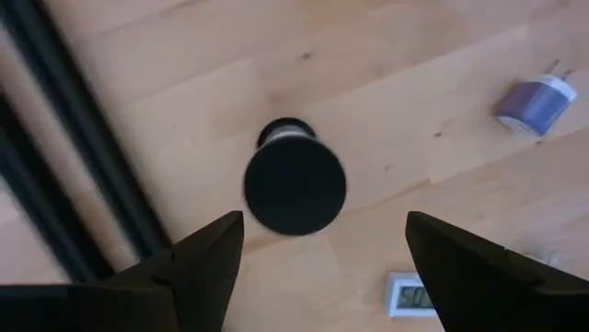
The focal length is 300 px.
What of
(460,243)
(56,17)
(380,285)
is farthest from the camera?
(380,285)

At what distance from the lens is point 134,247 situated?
209 millimetres

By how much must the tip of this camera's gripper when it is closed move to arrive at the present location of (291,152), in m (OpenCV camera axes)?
(-0.012, -0.026, 0.019)

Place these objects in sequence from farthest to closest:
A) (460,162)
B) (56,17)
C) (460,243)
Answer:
(460,162) > (56,17) > (460,243)

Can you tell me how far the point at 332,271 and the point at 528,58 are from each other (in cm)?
21.6

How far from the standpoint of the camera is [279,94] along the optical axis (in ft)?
0.68

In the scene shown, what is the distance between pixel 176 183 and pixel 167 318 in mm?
173

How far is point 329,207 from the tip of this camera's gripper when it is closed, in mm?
24

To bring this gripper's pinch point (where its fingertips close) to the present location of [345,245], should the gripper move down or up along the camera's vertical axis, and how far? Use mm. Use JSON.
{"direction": "down", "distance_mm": 43}

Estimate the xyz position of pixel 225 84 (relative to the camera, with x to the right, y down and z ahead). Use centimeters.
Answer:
(-4.8, -5.7, 20.2)

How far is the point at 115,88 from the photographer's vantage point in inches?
7.79

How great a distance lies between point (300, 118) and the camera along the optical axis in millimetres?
211

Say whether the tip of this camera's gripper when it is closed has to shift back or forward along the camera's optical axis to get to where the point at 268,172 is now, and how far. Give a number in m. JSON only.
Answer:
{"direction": "forward", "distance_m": 0.020}

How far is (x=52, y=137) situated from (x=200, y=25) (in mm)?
126

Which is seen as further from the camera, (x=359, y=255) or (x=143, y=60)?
(x=359, y=255)

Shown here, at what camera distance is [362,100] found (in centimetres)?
21.1

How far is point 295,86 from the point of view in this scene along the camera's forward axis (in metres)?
0.20

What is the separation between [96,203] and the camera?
215mm

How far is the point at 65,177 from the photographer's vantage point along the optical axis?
20.8 cm

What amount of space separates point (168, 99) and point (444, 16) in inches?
7.67

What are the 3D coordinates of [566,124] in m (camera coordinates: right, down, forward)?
(0.207, -0.035, 0.227)

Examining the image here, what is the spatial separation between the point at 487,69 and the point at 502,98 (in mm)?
25

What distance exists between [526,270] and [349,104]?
16.3cm

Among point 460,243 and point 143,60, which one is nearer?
point 460,243

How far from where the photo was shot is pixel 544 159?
0.23 meters

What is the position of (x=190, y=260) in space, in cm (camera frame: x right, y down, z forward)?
(-2.4, 2.1, 6.9)
